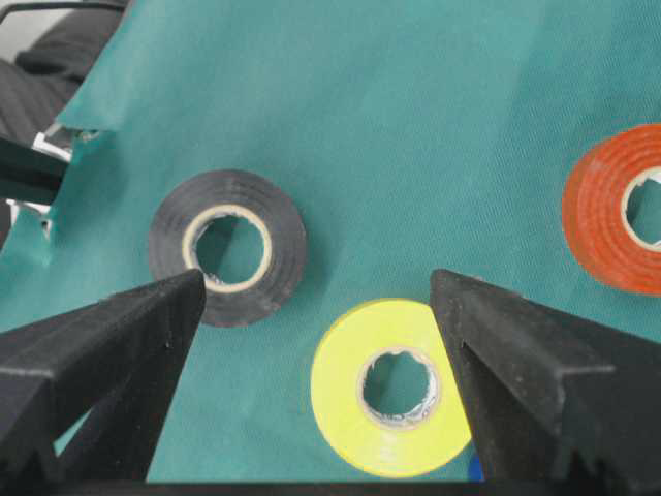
Estimate the distance from the camera to the yellow roll located at x=390, y=386. A rough figure will do.
Approximately 0.30m.

How far is it from the black roll located at x=227, y=245 over to the yellow roll located at x=390, y=386? A rough figure will do.
approx 0.09m

Compute the norm of the vector from the point at x=417, y=162 to the point at x=477, y=47. A rough figure will do.
They're about 0.06m apart.

Camera-to-point at x=405, y=164 range? A rough figure will do.
I'd say 0.29m.

What is the depth value of the point at x=377, y=373? A rough figure will do.
I'd estimate 0.29m.

In this picture, how far from the camera is the point at x=58, y=79? A rough figure will do.
Maybe 0.30m.

Is the black roll located at x=227, y=245 out past 0.15m from the camera? Write 1 for yes and 0 for no.
1

So how far away from us is the point at x=289, y=37 in this picture? A rough figure will do.
The camera is 0.29m from the point at x=289, y=37.

